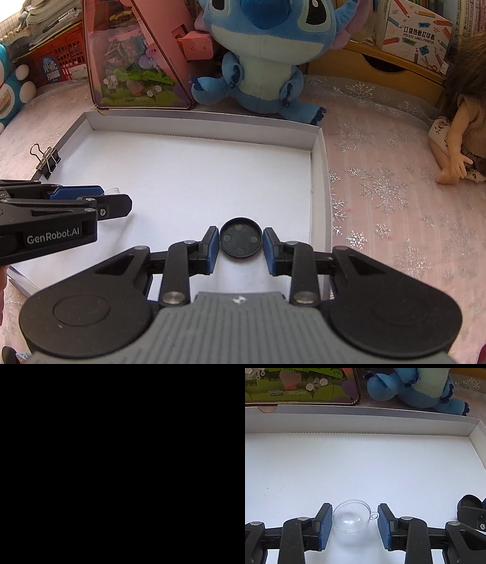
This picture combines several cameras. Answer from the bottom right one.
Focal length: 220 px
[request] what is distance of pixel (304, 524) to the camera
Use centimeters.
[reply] Roughly 10.2 cm.
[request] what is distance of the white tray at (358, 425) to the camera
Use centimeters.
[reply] Roughly 23.0 cm.
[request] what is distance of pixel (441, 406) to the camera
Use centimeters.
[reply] Roughly 28.3 cm.
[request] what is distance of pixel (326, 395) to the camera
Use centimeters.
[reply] Roughly 25.5 cm.
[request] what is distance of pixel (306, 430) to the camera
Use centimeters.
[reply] Roughly 22.0 cm.
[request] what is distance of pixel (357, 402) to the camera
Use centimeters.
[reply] Roughly 26.9 cm.
